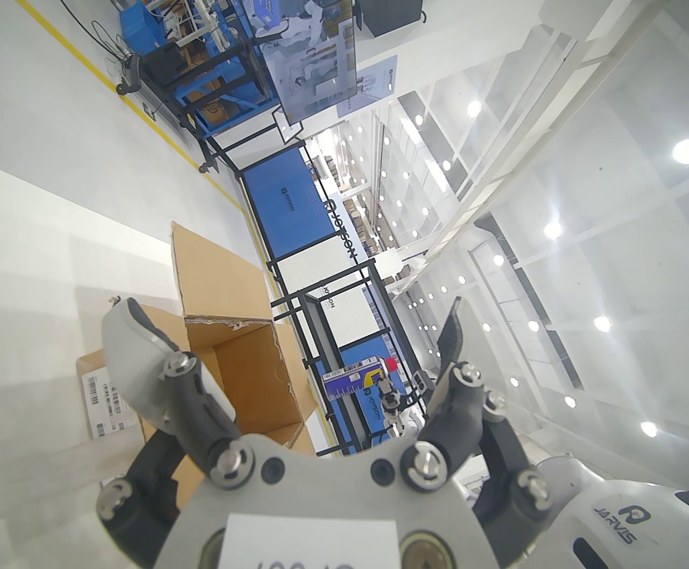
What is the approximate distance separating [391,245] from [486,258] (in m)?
2.066

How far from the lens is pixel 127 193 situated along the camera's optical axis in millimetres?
1433

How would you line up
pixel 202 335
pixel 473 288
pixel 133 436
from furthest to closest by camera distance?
pixel 473 288, pixel 202 335, pixel 133 436

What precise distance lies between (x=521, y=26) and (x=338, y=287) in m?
4.235

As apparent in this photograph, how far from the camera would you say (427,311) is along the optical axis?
19.759ft

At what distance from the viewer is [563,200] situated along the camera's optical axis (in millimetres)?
4011

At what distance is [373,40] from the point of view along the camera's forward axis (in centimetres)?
293.0

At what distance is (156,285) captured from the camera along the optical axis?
49.8 cm

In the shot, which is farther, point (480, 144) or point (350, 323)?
point (480, 144)

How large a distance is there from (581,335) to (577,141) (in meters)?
3.284

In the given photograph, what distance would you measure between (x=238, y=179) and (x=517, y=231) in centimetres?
495.5

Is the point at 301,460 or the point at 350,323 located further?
the point at 350,323

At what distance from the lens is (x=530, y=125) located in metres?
3.886

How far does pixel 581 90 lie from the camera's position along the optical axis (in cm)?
384.2

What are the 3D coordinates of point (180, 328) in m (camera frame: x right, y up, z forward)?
(-0.164, -0.043, 0.280)

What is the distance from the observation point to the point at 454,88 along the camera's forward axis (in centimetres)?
405.0

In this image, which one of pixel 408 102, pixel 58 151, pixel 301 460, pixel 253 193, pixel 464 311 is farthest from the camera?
pixel 408 102

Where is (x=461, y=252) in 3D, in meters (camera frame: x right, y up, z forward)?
(3.059, 0.850, 5.884)

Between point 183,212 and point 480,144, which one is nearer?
point 183,212

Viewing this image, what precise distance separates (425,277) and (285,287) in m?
3.953

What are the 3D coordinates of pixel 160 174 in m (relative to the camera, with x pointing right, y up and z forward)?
(-1.245, 0.842, 1.840)

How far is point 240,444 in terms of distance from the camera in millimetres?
61

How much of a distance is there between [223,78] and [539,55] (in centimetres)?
463.2
